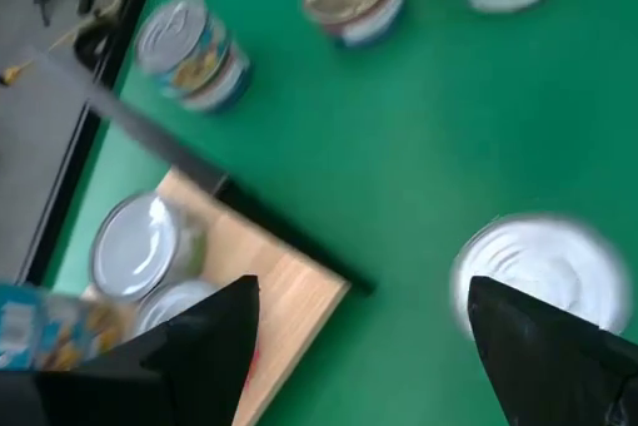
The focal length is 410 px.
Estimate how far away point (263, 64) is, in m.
0.409
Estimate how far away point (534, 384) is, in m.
0.074
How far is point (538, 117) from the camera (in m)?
0.282
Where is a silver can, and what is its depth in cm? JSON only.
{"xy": [148, 249], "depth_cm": 28.6}
